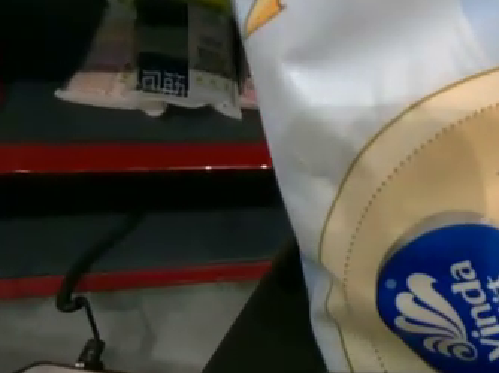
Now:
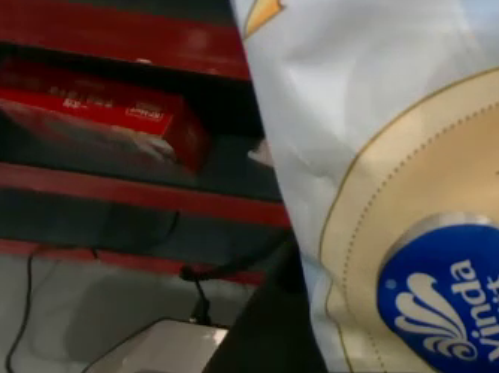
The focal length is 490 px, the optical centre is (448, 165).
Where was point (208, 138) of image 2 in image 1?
[2, 84]
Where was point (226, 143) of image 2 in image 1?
[28, 89]
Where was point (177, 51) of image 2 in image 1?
out of view
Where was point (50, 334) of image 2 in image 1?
out of view
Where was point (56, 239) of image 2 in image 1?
out of view
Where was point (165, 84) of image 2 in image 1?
out of view
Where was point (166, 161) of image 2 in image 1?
out of view
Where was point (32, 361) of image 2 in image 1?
out of view
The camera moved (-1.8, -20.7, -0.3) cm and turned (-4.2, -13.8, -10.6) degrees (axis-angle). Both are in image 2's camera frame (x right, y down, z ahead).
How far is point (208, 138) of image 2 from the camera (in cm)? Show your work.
Same point in image 1: (2, 84)
Lens distortion: too large to triangulate
Depth ≈ 74.5 cm
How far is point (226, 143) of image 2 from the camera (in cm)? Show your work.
Same point in image 1: (28, 89)
Lens distortion: too large to triangulate
Depth ≈ 75.2 cm
